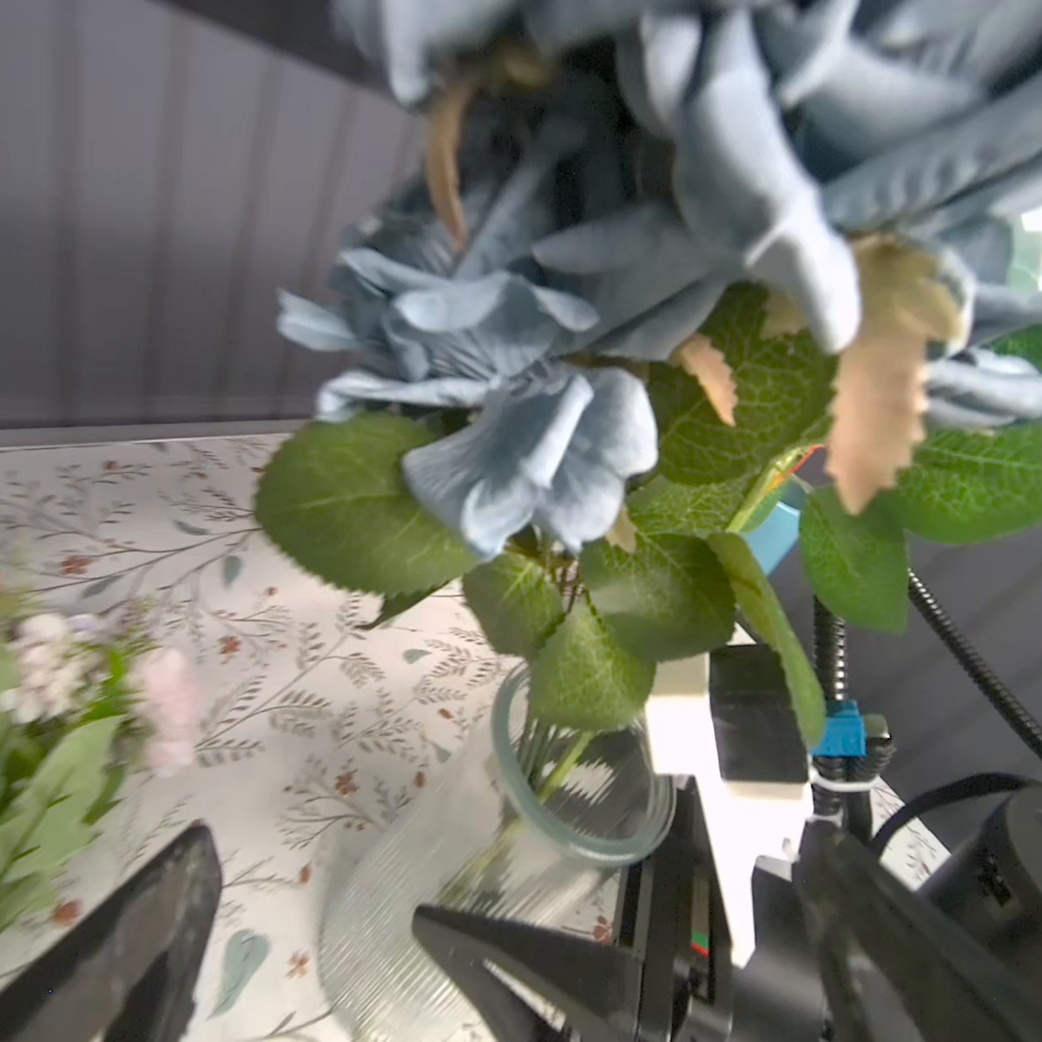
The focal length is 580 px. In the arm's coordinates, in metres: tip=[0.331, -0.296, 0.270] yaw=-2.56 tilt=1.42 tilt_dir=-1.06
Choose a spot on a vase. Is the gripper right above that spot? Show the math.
Vase: pixel (491, 852)
Going straight down, the gripper lands: below the picture
Gap right in the picture ≈ 0.042 m
Gap up in the picture ≈ 0.053 m
Picture right, in the arm's axes = (cos(yaw), sin(yaw)) = (cos(-2.56), sin(-2.56)) = (-0.836, -0.549)
Picture up, in the arm's axes = (-sin(yaw), cos(yaw)) = (0.549, -0.836)
Move = gap right × picture right + gap up × picture up = 0.042 × (-0.836, -0.549) + 0.053 × (0.549, -0.836) = (-0.006, -0.067) m
Goal = tip + move = (0.331, -0.296) + (-0.006, -0.067) = (0.325, -0.363) m
Length of the move = √((-0.006)² + (-0.067)²) = 0.067 m
Lined up (within 0.02 m)? 0.067 ≥ 0.02, so no
